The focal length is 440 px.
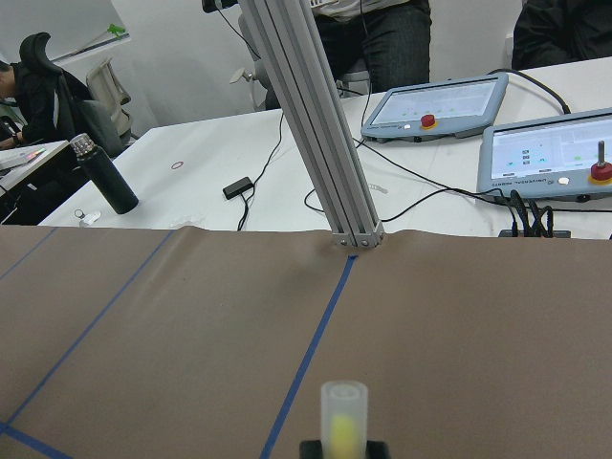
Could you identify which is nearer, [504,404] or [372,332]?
[504,404]

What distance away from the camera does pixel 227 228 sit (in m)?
0.988

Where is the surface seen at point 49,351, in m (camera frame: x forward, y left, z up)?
(0.696, 0.406, -0.196)

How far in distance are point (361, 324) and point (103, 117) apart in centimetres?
224.7

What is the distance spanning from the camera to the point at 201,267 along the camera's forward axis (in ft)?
2.373

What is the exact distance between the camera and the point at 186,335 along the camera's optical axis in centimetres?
61.3

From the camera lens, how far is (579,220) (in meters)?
0.644

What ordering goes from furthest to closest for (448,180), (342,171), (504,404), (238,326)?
(448,180) → (238,326) → (342,171) → (504,404)

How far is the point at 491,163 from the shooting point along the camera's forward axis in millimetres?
784

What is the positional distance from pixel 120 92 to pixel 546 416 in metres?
3.076

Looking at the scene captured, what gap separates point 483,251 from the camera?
53.7 centimetres

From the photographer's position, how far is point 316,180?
1.850ft

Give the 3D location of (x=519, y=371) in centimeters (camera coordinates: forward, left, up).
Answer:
(41.2, -20.0, -13.5)

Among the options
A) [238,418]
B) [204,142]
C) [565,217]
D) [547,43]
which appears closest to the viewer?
[238,418]

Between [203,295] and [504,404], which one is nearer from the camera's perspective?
[504,404]

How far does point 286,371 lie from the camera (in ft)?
1.662

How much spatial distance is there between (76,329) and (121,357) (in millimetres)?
147

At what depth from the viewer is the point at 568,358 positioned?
406 millimetres

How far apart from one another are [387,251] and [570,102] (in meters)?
0.585

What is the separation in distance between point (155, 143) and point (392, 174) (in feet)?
3.289

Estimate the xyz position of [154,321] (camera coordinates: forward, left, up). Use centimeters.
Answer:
(66.0, 22.7, -14.1)

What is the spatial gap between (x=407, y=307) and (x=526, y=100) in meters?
0.668

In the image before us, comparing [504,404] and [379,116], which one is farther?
[379,116]
